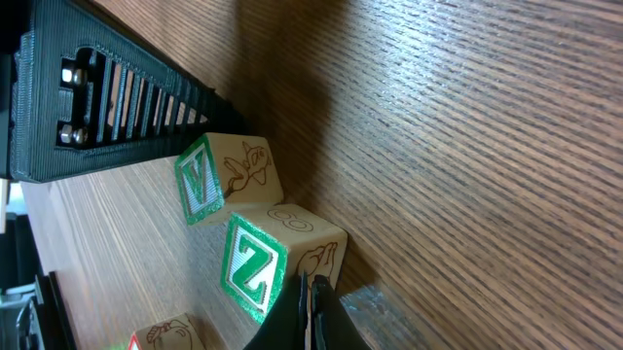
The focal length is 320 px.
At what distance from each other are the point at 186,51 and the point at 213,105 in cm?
7.2

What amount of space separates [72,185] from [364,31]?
1.214ft

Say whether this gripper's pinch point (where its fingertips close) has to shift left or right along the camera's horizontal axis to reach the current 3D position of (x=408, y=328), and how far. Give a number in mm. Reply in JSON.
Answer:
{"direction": "right", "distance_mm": 32}

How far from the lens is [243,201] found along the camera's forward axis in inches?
4.68

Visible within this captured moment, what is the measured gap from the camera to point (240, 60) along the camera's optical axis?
0.489 ft

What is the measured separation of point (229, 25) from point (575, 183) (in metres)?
0.15

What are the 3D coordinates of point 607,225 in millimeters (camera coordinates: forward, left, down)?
(69, -66, 11)

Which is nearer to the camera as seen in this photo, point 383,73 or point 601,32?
point 601,32

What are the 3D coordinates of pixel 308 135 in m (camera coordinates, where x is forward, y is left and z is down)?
(0.124, 0.000, -0.015)

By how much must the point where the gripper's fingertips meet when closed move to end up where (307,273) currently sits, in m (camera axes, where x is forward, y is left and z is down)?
(0.003, 0.000, -0.004)

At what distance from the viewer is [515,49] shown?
0.08m

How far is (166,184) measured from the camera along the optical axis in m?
0.20

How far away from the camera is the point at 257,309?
0.10 metres

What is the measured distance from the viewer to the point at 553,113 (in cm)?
7.5

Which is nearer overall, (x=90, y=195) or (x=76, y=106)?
(x=76, y=106)

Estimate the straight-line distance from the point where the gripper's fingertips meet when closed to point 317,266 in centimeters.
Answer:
1.2

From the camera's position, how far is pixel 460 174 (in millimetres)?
88

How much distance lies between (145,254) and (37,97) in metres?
0.15

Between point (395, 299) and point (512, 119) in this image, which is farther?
point (395, 299)

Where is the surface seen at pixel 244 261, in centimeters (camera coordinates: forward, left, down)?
(10.6, 2.1, 2.9)

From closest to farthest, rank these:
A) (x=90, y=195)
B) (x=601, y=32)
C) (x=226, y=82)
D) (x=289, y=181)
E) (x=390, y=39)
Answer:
1. (x=601, y=32)
2. (x=390, y=39)
3. (x=289, y=181)
4. (x=226, y=82)
5. (x=90, y=195)

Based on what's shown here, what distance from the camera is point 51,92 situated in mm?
101

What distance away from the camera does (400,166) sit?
0.327 ft

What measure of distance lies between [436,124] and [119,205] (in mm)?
254

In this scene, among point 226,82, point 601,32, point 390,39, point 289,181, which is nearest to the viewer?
point 601,32

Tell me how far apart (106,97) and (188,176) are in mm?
40

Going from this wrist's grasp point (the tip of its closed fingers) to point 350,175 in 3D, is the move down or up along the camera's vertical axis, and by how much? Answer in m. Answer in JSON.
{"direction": "up", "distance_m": 0.034}
